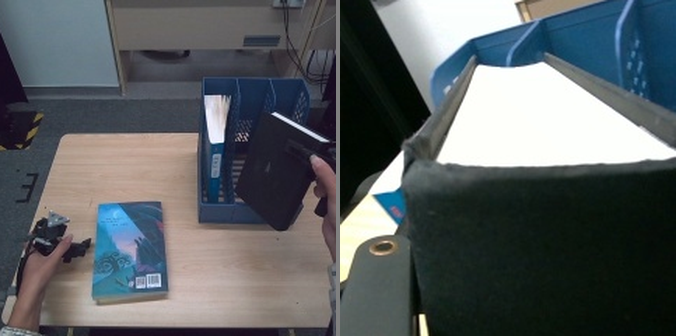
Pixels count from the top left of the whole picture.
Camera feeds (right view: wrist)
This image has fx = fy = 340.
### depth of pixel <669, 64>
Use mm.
291 millimeters.

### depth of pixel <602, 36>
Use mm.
298 millimeters.

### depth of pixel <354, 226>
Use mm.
681 millimeters.

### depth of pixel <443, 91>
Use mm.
318 millimeters.

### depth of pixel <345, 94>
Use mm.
1648 millimeters.

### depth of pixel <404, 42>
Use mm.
1758 millimeters.

